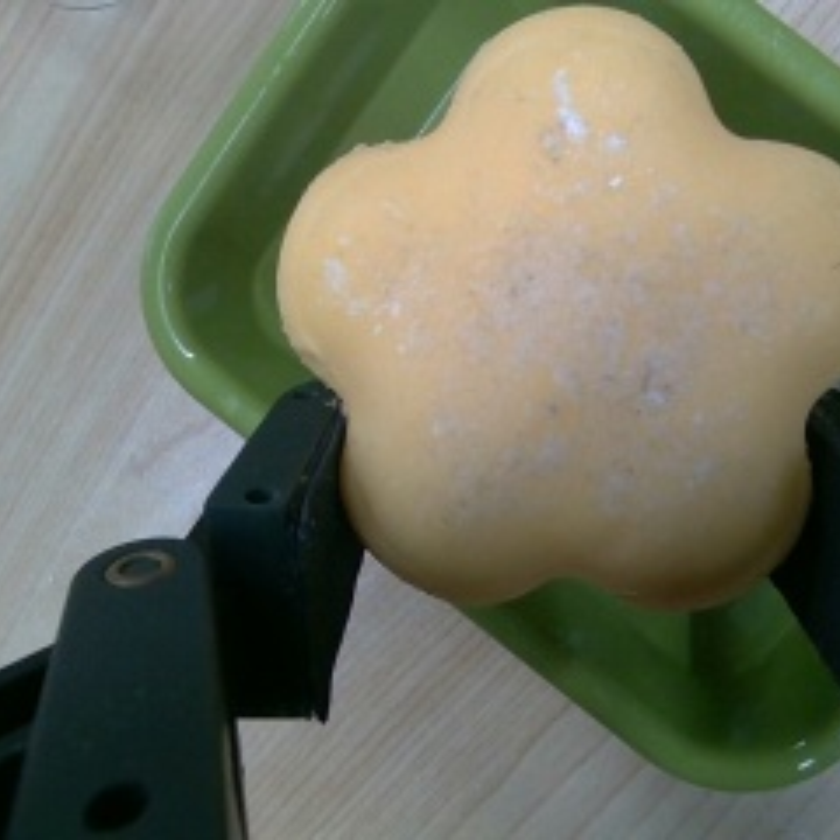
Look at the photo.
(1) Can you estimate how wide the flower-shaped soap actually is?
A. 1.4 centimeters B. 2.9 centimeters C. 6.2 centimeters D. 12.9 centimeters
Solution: C.
